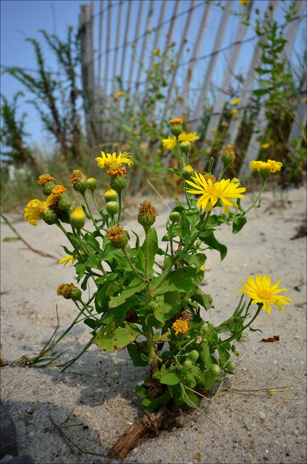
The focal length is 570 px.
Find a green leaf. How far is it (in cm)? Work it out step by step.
Pixel: (116, 336)
Edge pixels: (93, 343), (140, 330)
Size in pixels = sqrt((140 - 93)^2 + (343 - 330)^2) = 49 px
Physical size: about 2.0 cm
Distance = focal length * physical size / size in pixels = 570 * 2.0 / 49 = 23.3 cm
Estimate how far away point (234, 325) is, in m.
0.24
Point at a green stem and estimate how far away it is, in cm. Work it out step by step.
Pixel: (247, 325)
Edge pixels: (226, 342), (262, 304)
Size in pixels = sqrt((262 - 226)^2 + (342 - 304)^2) = 52 px
Physical size: about 2.2 cm
Distance = focal length * physical size / size in pixels = 570 * 2.2 / 52 = 24.1 cm
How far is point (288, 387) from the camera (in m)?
0.26
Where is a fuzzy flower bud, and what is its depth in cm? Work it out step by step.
Pixel: (147, 215)
Edge pixels: (146, 200), (146, 231)
Size in pixels = 231 - 200 = 31 px
Physical size: about 1.2 cm
Distance = focal length * physical size / size in pixels = 570 * 1.2 / 31 = 22.1 cm
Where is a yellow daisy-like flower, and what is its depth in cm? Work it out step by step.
Pixel: (215, 192)
Edge pixels: (187, 189), (243, 197)
Size in pixels = sqrt((243 - 187)^2 + (197 - 189)^2) = 57 px
Physical size: about 2.2 cm
Distance = focal length * physical size / size in pixels = 570 * 2.2 / 57 = 22.0 cm
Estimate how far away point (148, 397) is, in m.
0.25
